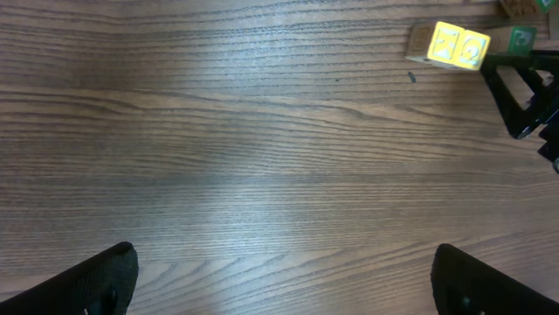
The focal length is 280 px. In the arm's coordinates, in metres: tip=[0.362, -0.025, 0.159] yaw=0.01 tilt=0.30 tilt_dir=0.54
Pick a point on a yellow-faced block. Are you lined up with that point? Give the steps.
Yellow-faced block: pixel (472, 47)
Going straight down, the gripper lands at: (231, 140)
Offset right in the picture ≈ 0.211 m
Offset up in the picture ≈ 0.081 m
Picture right, in the arm's axes = (cos(yaw), sin(yaw)) = (cos(0.01), sin(0.01)) = (1.000, 0.010)
Picture up, in the arm's axes = (-sin(yaw), cos(yaw)) = (-0.010, 1.000)
Move = offset right × picture right + offset up × picture up = 0.211 × (1.000, 0.010) + 0.081 × (-0.010, 1.000) = (0.210, 0.083) m
Goal = tip + move = (0.362, -0.025) + (0.210, 0.083) = (0.572, 0.058) m
Distance to move = √(0.210² + 0.083²) = 0.226 m
Lined up (within 0.02 m)? 0.226 ≥ 0.02, so no
